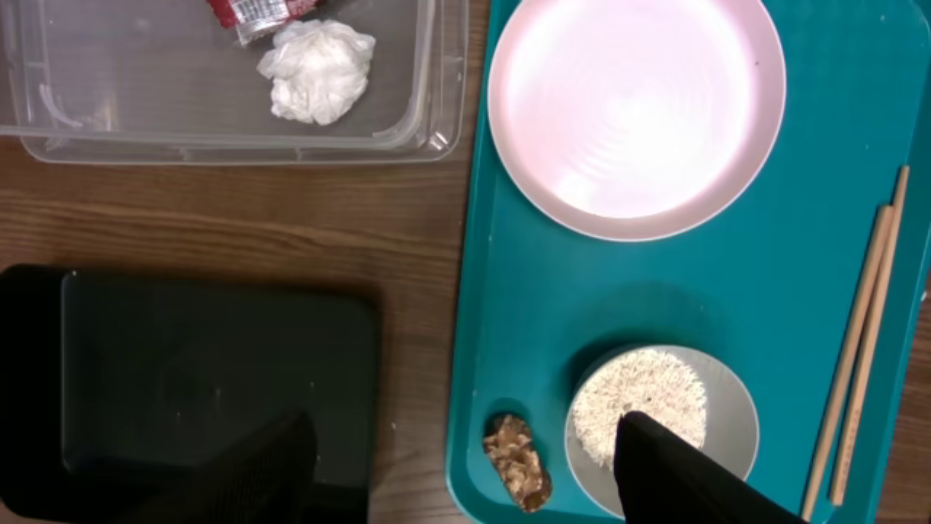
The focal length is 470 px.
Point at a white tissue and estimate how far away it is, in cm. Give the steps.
Pixel: (314, 64)
Edges: (260, 60), (367, 81)
Apparent size = √((367 - 260)² + (81 - 60)²) = 109 px
Real size ≈ 7.4 cm
Distance = focal length · real size / apparent size = 470 · 7.4 / 109 = 31.9 cm
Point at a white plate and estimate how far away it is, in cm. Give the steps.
Pixel: (637, 82)
Edges: (490, 120), (780, 120)
Apparent size = 780 - 490 = 290 px
Real size ≈ 18.5 cm
Distance = focal length · real size / apparent size = 470 · 18.5 / 290 = 30.0 cm
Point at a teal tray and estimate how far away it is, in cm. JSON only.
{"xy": [735, 290], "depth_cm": 33.0}
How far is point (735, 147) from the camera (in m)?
0.314
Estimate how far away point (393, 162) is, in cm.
33.5
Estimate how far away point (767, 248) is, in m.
0.325
